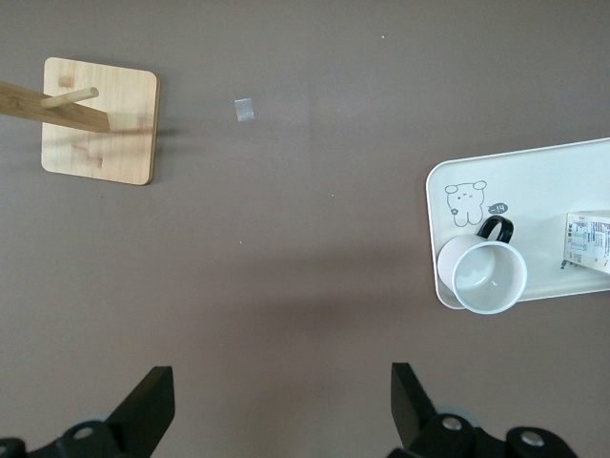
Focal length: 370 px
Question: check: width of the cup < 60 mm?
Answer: No

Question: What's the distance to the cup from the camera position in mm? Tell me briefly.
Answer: Roughly 546 mm.

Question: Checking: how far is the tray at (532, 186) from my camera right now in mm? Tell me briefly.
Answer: Roughly 526 mm from the viewpoint.

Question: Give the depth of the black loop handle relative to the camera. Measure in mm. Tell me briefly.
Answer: Somewhere near 511 mm.

